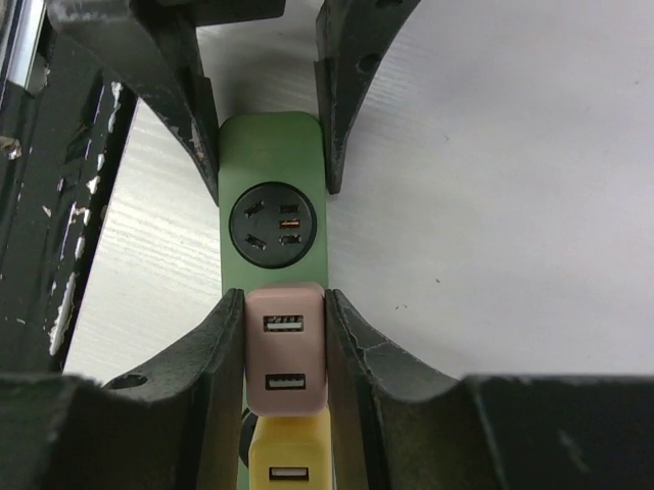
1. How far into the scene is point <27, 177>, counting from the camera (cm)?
Approximately 21.5 cm.
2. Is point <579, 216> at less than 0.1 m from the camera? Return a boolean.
false
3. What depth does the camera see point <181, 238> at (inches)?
It's 8.7 in away.
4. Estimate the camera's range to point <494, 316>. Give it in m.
About 0.231 m.
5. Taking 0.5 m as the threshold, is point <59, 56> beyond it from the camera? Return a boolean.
false
